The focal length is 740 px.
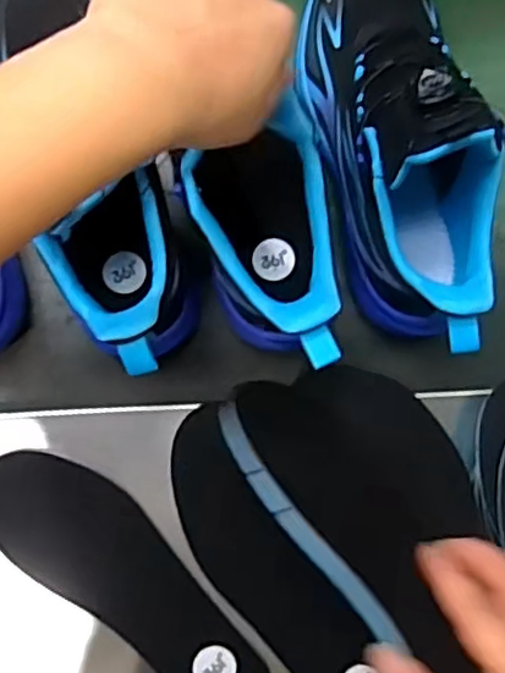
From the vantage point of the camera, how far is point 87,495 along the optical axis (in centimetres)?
47.9

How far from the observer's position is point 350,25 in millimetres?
450

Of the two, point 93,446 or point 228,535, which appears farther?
point 93,446

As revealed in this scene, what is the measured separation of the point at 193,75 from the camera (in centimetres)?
25.1

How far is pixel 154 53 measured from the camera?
0.786 feet

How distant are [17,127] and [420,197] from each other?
0.321 metres

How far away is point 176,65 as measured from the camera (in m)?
0.246

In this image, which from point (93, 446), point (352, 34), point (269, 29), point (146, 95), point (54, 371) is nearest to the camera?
point (146, 95)

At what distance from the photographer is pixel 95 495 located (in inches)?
18.88

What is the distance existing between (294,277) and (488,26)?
0.230 m

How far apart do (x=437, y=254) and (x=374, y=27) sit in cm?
14.8

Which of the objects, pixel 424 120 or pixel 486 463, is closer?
pixel 424 120

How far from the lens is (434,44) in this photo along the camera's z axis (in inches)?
16.94

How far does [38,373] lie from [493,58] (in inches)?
15.08

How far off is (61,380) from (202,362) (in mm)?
95

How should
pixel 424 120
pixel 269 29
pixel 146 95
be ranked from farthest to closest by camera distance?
pixel 424 120, pixel 269 29, pixel 146 95

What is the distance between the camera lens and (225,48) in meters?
0.258

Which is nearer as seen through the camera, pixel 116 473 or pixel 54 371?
pixel 54 371

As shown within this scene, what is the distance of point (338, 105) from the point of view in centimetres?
44.8

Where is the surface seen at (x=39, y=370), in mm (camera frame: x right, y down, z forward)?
(-142, 23, 496)

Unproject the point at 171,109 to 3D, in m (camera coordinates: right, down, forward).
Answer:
(-0.027, -0.077, 0.248)

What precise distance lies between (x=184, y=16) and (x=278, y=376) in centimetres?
29.0

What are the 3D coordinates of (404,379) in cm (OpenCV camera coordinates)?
(10.5, 2.9, 51.0)
